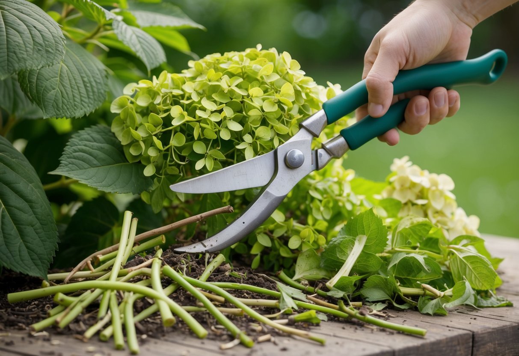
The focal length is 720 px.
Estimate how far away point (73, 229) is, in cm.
55.0
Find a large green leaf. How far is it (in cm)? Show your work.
Position in the image: (102, 162)
Edges: (66, 146), (149, 186)
Size in the image = sqrt((149 - 66)^2 + (186 - 146)^2) = 92 px
True size ≈ 6.2 cm
Depth = focal length * true size / size in the image = 720 * 6.2 / 92 = 48.5 cm
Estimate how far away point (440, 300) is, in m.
0.470
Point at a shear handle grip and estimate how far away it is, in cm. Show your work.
Position in the image: (424, 80)
Edges: (323, 108), (506, 60)
Size in the image = sqrt((506 - 323)^2 + (108 - 60)^2) = 189 px
True size ≈ 13.7 cm
Depth = focal length * true size / size in the image = 720 * 13.7 / 189 = 52.2 cm
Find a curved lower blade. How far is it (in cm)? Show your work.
Position in the image: (260, 201)
Edges: (200, 252), (310, 140)
Size in the image = sqrt((310 - 200)^2 + (252 - 140)^2) = 157 px
True size ≈ 10.3 cm
Depth = focal length * true size / size in the image = 720 * 10.3 / 157 = 47.2 cm
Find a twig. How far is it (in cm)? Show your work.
Position in the image: (153, 233)
Edges: (63, 281), (228, 205)
Size in the image = sqrt((228 - 63)^2 + (281 - 205)^2) = 182 px
True size ≈ 11.7 cm
Depth = focal length * true size / size in the image = 720 * 11.7 / 182 = 46.3 cm
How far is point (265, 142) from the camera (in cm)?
50.5
